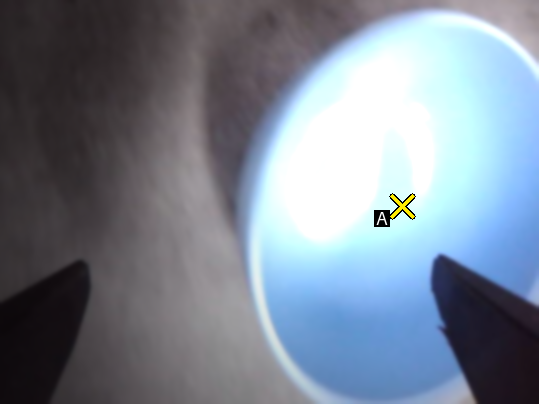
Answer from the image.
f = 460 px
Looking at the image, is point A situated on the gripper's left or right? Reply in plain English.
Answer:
I'd say right.
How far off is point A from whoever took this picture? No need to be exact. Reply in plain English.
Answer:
22 cm, roughly.
